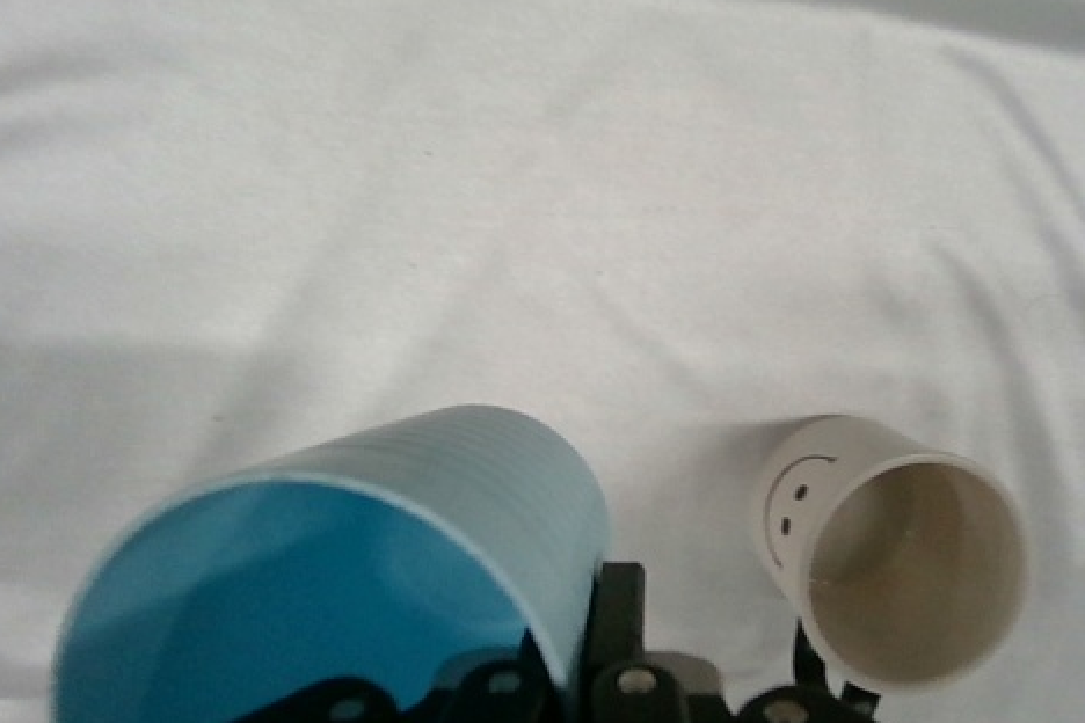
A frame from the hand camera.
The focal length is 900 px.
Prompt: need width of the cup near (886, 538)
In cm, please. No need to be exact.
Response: 9 cm

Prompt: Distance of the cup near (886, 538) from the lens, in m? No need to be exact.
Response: 0.41 m

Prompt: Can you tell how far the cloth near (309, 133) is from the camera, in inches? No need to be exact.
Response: 15 in

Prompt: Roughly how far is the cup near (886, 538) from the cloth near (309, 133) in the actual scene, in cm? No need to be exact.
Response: 31 cm

